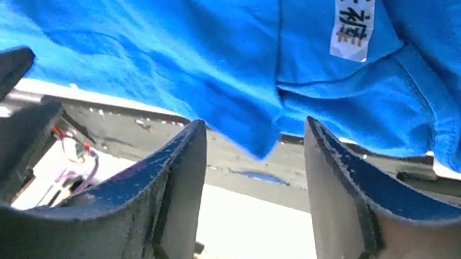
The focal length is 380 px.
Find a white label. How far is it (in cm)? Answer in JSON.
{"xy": [354, 2], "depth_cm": 13.0}
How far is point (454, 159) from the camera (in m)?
0.155
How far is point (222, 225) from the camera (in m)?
0.567
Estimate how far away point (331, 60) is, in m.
0.142
